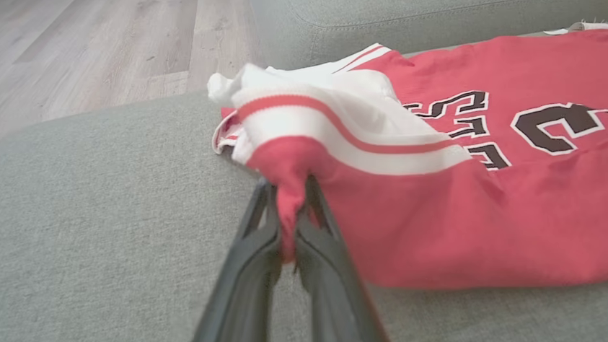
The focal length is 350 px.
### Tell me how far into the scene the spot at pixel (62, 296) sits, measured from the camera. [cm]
about 17.8 cm

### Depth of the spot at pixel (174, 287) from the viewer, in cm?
about 17.5 cm

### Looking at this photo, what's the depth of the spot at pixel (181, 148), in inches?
about 10.2 in

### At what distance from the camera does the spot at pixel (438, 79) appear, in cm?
about 29.2 cm

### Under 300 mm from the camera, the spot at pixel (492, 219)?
yep

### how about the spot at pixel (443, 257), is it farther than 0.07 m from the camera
yep

